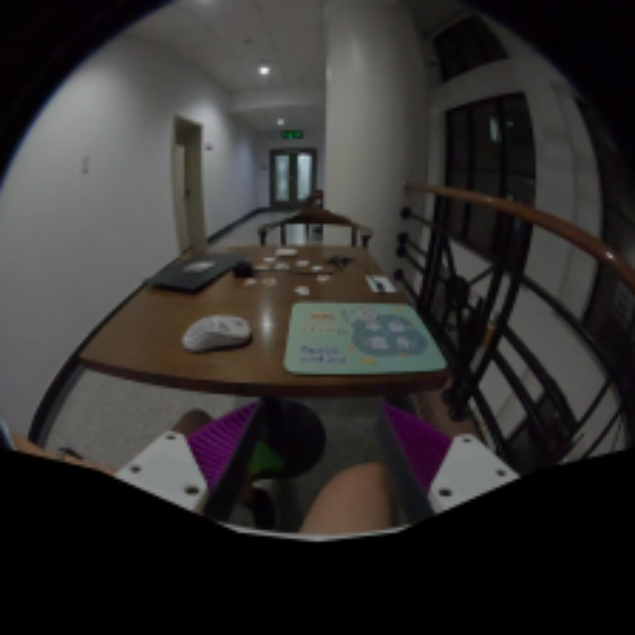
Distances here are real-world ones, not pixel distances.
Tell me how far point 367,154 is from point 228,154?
155.87 inches

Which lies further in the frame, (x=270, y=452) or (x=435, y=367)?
(x=270, y=452)

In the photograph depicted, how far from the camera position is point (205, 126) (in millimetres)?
2761

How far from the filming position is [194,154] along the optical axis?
289.0 cm

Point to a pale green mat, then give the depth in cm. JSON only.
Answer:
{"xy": [361, 341], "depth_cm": 41.7}

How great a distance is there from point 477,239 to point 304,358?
547.2 centimetres

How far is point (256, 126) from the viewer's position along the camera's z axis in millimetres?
4835

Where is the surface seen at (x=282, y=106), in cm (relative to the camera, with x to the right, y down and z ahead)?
(-71.1, -415.8, 350.1)

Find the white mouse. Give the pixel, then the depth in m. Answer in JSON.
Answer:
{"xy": [219, 333], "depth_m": 0.377}

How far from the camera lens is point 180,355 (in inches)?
14.46

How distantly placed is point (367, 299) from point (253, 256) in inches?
17.98

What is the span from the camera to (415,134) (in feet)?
4.325

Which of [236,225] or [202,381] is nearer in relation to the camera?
[202,381]

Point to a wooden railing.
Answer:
(525, 228)

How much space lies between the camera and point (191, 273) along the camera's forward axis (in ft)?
2.157

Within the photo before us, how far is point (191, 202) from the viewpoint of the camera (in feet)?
10.936

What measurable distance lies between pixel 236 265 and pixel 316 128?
7.095 meters

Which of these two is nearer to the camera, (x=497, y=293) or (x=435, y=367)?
(x=435, y=367)

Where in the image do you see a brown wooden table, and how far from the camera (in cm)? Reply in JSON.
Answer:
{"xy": [143, 341], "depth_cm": 38.8}

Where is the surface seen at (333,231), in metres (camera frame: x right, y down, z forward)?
(0.127, -0.722, 2.009)

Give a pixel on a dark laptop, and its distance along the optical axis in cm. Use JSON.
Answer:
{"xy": [197, 273], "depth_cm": 65.3}

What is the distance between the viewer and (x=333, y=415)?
116.2 centimetres
